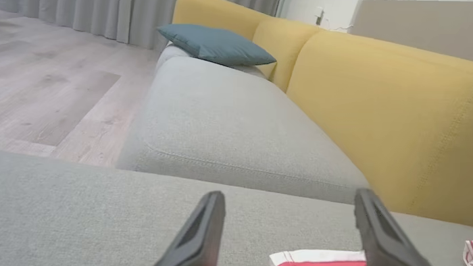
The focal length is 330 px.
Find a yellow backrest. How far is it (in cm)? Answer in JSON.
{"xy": [436, 121], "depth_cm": 71.9}
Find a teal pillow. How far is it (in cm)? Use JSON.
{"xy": [213, 44], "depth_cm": 162.1}
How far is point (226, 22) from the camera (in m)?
2.708
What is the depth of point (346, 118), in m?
1.067
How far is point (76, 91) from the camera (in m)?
1.668
